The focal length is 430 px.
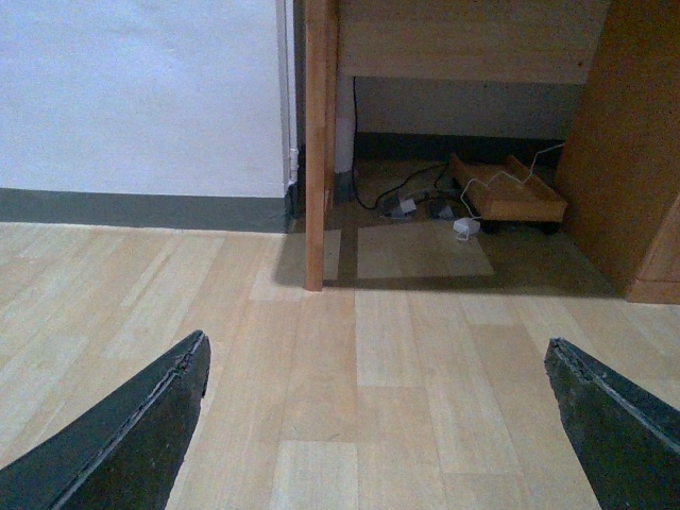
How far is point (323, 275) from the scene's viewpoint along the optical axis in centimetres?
98.2

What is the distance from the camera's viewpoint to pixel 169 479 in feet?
0.275

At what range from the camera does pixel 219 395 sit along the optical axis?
0.728 meters

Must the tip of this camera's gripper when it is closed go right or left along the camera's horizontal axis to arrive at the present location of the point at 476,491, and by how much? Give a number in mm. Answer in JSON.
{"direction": "right", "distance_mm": 184}

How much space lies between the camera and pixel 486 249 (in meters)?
1.195

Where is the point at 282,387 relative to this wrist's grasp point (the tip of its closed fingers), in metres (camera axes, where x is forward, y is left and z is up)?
(0.648, 0.111, -0.202)

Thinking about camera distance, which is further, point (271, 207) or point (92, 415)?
point (271, 207)

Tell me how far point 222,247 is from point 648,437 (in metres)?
1.167

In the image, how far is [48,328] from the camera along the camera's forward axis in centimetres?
86.5

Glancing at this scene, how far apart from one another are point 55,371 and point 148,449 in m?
0.856

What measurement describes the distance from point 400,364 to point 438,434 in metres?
0.160

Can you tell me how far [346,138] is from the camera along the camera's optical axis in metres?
1.270

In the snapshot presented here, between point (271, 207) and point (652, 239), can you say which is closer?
point (652, 239)

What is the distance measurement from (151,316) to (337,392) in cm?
44.7

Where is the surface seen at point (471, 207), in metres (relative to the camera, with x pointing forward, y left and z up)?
(1.377, -0.428, 0.173)

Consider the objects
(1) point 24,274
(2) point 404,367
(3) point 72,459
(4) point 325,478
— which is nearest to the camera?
(3) point 72,459

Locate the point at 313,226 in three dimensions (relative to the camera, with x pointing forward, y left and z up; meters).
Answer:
(0.910, 0.055, 0.073)

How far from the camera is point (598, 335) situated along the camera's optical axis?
34.95 inches

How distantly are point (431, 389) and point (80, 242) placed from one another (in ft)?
3.361

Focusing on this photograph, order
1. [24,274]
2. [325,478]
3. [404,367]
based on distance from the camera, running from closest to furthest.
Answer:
[325,478] < [404,367] < [24,274]

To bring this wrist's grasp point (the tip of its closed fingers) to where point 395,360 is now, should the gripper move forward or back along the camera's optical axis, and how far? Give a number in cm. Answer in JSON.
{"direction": "forward", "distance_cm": 71.3}

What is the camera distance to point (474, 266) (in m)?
1.115

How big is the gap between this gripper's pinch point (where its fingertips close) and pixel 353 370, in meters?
0.712

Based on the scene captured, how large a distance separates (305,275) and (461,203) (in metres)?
0.634

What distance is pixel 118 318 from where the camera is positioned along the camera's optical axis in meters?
0.901

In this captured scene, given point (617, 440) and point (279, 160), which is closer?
point (617, 440)

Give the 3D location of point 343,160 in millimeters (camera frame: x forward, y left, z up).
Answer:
(1309, -13, 309)
